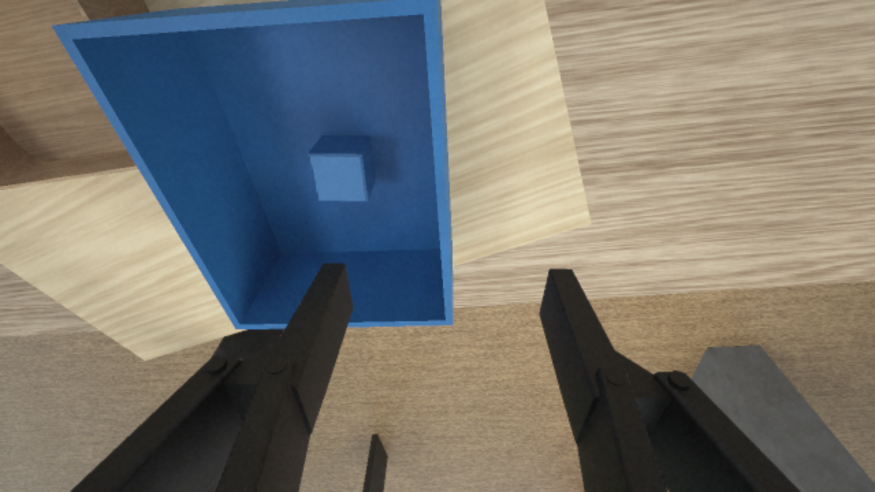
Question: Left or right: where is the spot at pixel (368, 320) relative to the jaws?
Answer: left

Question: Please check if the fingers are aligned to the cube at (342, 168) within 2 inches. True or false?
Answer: false

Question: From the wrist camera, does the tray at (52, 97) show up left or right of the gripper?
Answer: left

